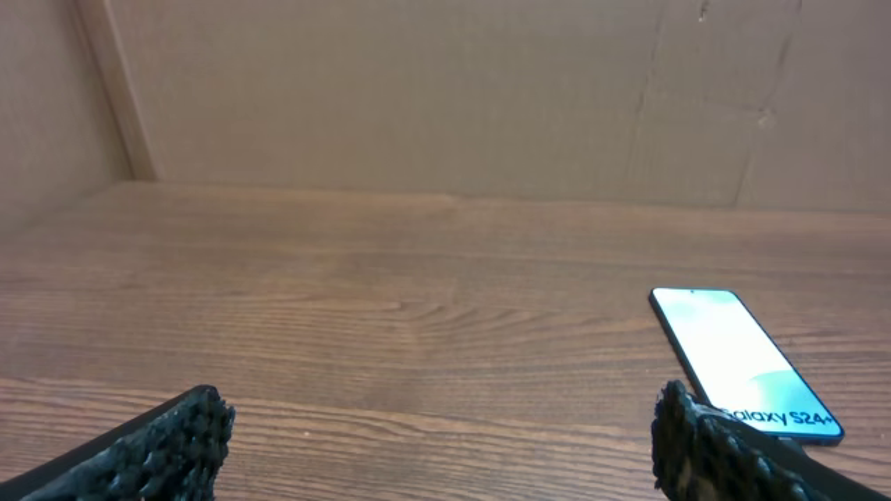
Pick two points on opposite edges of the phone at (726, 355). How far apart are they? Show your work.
Real size: about 15.3 cm
Edge pixels: (672, 288), (791, 437)
Size in the image = sqrt((791 - 672)^2 + (437 - 288)^2) = 191 px
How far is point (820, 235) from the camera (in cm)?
52.3
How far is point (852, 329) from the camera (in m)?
0.379
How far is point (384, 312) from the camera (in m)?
0.401
